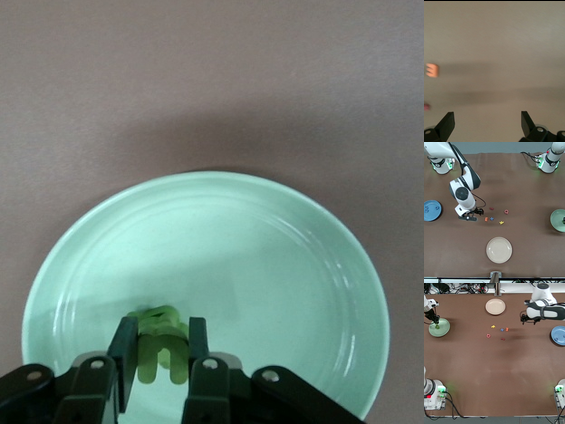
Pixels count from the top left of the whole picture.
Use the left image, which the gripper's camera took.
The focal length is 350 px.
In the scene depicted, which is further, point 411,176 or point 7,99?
point 411,176

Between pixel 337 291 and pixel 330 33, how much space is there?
0.14 metres

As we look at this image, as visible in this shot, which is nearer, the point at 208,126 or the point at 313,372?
the point at 208,126

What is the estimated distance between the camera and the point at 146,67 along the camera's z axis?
7.27 inches

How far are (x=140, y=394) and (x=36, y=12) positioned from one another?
0.23m

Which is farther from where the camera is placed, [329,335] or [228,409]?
[329,335]

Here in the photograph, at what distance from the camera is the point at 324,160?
0.20 m

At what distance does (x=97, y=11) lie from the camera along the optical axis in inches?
6.98

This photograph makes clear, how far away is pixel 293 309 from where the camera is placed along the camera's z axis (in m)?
0.21

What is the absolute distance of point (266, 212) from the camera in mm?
197

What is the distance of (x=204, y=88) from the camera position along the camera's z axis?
0.622 ft

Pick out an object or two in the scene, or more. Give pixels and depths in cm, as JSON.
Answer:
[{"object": "green plate", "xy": [272, 259], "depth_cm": 20.7}, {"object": "green letter", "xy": [160, 352], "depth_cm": 15.7}]

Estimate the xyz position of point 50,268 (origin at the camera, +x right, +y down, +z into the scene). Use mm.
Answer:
(-84, 29, 174)

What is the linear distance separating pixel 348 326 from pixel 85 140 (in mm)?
184

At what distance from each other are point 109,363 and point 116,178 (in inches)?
4.24

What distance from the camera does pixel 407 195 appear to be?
0.693 ft

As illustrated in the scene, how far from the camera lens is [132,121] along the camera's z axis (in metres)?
0.19

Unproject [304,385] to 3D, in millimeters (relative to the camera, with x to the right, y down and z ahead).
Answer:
(28, 52, 107)
